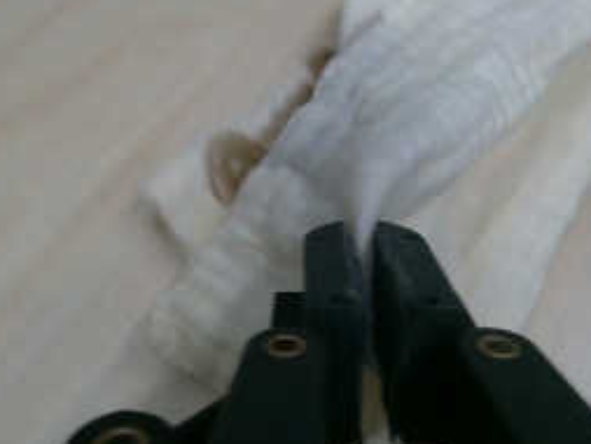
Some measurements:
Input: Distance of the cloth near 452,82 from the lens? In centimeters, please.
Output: 13.1 centimeters
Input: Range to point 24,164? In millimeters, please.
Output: 158 millimeters
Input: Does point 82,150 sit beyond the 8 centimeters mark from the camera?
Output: Yep
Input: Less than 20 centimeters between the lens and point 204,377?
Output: Yep
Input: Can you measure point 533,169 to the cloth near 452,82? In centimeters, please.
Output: 4.6 centimeters
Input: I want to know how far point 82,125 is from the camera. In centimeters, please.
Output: 16.4 centimeters
